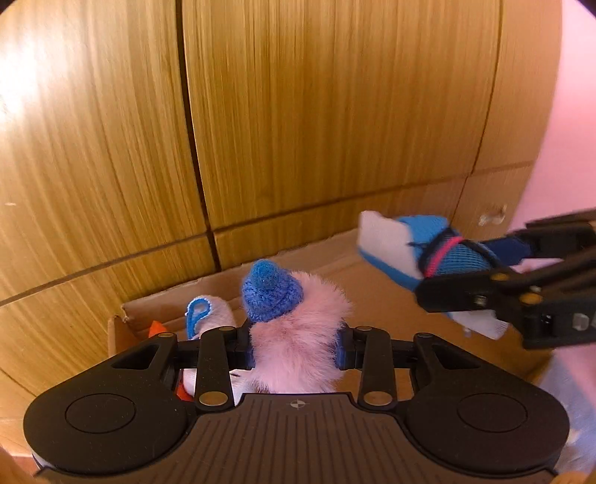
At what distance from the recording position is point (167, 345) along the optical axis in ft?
0.273

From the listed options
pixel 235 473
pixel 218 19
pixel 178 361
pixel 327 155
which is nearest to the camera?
pixel 235 473

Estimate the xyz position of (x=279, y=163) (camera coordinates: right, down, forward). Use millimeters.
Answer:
(-16, -73, 222)

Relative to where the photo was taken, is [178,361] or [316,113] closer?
[178,361]

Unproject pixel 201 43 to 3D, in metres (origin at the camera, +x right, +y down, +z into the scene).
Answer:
(-0.068, -0.147, 0.147)

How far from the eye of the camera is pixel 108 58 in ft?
0.447

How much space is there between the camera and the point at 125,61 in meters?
0.142

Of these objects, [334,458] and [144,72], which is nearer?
[334,458]

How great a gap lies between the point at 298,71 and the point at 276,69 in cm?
1.6

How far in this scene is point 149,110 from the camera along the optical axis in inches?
6.83

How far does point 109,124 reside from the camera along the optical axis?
173 mm

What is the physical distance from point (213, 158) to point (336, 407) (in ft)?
0.666

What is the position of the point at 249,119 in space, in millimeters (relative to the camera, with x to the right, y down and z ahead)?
(-37, -100, 193)

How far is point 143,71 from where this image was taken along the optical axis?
15.2 centimetres

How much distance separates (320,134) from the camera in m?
0.213

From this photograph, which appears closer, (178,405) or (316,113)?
(178,405)

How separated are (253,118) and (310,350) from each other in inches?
6.63

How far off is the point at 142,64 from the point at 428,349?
24.3cm

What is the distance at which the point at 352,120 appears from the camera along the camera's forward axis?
0.694 ft

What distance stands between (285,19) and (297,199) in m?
0.156

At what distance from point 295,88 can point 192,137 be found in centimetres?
8.9

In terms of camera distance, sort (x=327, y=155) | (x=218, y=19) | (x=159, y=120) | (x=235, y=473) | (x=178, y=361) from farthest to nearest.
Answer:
(x=327, y=155) → (x=159, y=120) → (x=218, y=19) → (x=178, y=361) → (x=235, y=473)

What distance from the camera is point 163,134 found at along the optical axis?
0.189 m
